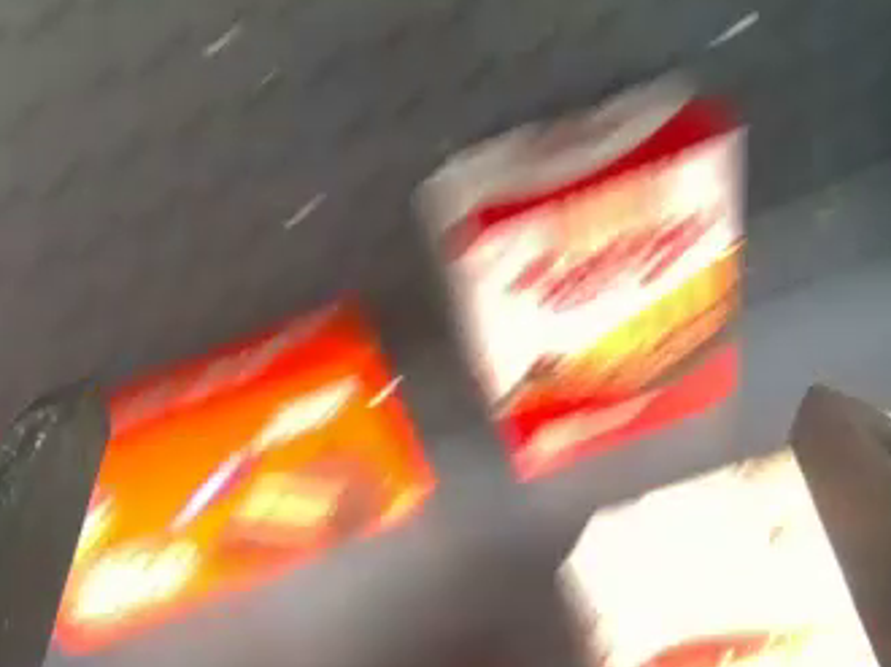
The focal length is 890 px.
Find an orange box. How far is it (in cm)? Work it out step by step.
Pixel: (263, 465)
Edge pixels: (170, 370), (255, 580)
Span in pixels = sqrt((255 - 170)^2 + (580 - 370)^2) = 227 px
Physical span: about 9.9 cm
Depth = focal length * physical span / span in pixels = 890 * 9.9 / 227 = 38.8 cm
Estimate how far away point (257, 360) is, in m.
0.372
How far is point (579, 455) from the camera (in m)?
0.396
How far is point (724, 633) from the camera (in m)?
0.191
